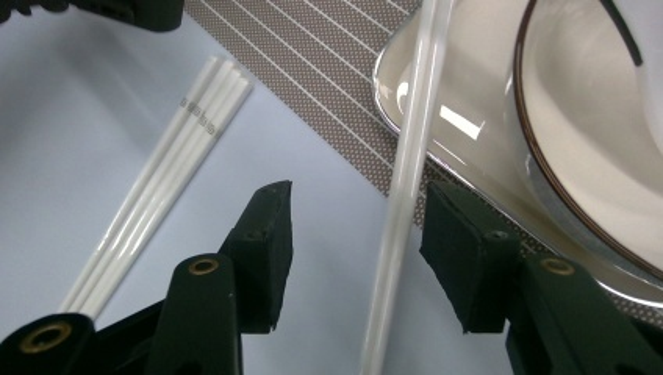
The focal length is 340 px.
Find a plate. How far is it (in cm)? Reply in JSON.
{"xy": [462, 133], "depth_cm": 15.3}
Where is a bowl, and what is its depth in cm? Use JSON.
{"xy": [594, 117], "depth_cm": 12.8}
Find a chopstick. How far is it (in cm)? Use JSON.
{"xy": [407, 180], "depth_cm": 13.9}
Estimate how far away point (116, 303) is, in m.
0.202
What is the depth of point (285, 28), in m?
0.192
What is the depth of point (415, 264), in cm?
15.5
